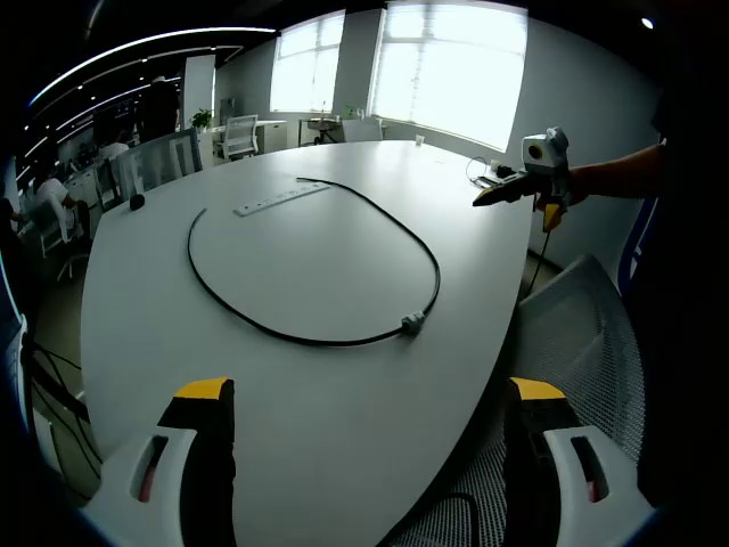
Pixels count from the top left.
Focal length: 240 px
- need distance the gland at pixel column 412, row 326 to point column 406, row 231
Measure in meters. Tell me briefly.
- Just about 0.270 meters.
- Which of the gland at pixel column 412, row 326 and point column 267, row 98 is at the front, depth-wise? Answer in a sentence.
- The gland at pixel column 412, row 326 sits closer.
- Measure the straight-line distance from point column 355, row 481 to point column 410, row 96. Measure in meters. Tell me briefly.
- Looks like 3.027 meters.
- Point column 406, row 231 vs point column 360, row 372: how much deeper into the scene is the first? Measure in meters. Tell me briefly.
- 0.260 meters.
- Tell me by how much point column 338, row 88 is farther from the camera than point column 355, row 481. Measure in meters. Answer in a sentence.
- Point column 338, row 88 is farther by 2.380 meters.
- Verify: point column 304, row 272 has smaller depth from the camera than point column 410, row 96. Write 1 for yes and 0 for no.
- 1
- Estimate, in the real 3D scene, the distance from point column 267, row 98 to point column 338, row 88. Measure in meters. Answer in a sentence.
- It's about 2.026 meters.
